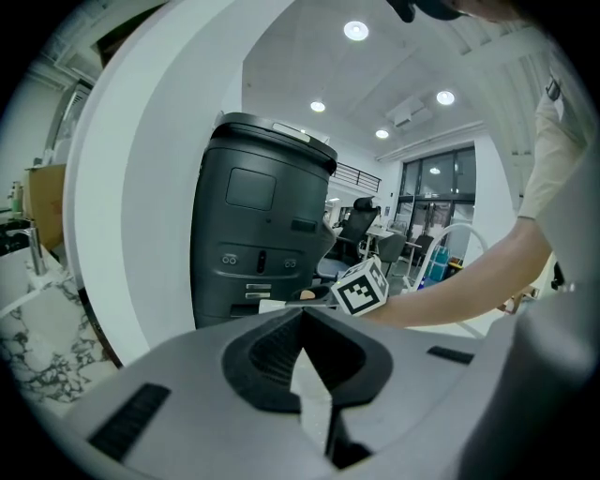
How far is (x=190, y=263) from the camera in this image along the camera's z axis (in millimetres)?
418

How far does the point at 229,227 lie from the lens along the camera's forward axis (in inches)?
17.18

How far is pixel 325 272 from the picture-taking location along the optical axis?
86.6 cm

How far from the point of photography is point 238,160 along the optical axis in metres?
0.407

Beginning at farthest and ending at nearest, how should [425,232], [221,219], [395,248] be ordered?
[425,232], [395,248], [221,219]

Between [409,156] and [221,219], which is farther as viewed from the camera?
[409,156]

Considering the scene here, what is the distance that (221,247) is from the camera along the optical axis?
438 millimetres

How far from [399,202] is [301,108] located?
19.056ft

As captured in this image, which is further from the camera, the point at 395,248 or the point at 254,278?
the point at 395,248

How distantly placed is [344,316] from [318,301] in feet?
0.588

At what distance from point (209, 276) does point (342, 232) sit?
1518mm

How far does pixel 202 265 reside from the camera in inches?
16.80

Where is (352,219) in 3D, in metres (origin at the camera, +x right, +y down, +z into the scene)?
(0.610, -0.212, 1.624)

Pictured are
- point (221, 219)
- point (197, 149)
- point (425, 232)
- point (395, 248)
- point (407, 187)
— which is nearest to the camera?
point (197, 149)

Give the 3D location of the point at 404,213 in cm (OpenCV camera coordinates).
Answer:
(461.2, -109.2, 550.0)

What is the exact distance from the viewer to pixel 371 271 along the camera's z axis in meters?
0.207

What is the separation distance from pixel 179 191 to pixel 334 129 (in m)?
6.450

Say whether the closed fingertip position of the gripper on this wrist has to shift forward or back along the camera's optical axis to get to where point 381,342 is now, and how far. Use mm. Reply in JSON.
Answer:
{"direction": "back", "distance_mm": 55}

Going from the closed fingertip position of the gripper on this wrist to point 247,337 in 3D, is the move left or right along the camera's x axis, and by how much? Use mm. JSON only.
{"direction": "left", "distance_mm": 36}

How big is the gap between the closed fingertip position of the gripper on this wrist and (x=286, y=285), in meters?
0.479

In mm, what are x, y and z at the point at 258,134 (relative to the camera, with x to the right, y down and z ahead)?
(-140, -332, 385)

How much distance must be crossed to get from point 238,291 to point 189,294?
0.559ft

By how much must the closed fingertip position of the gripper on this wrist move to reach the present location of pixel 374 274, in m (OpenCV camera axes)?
(0.109, 0.006, 0.099)

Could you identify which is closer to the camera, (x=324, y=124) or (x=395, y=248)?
(x=395, y=248)

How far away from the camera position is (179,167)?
0.240m

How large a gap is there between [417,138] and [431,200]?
252.8 cm

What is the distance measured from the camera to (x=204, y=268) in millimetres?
430
